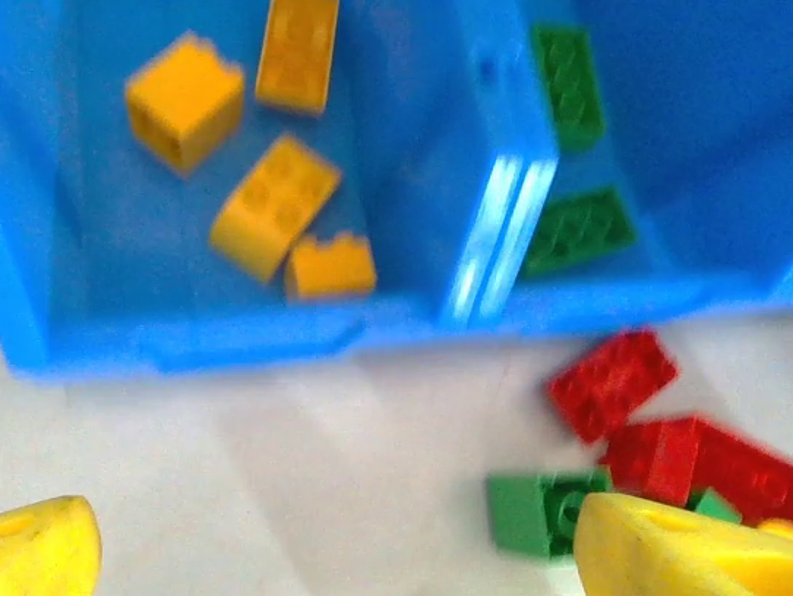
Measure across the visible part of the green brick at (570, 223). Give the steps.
Physical span ≈ 3.1 cm
Edge pixels: (562, 199), (582, 261)
Span in pixels = √((582 − 562)² + (261 − 199)²) = 65 px
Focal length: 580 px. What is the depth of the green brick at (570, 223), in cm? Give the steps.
Depth = focal length × physical span / span in pixels = 580 × 3.1 / 65 = 27.7 cm
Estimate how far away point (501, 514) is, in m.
0.237
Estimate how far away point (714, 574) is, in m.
0.064
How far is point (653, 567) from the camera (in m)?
0.072
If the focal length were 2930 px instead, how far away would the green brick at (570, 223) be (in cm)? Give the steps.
Depth = focal length × physical span / span in pixels = 2930 × 3.1 / 65 = 139.7 cm
